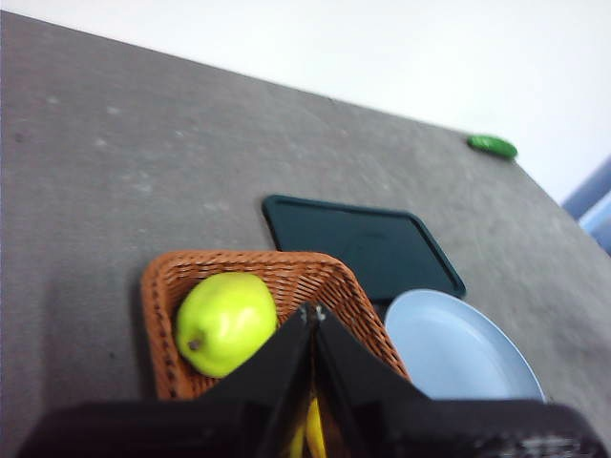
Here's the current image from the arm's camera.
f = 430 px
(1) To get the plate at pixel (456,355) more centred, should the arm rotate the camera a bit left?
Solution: No
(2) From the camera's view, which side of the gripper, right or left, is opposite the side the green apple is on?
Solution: Right
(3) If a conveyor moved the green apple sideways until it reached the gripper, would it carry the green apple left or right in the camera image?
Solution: Right
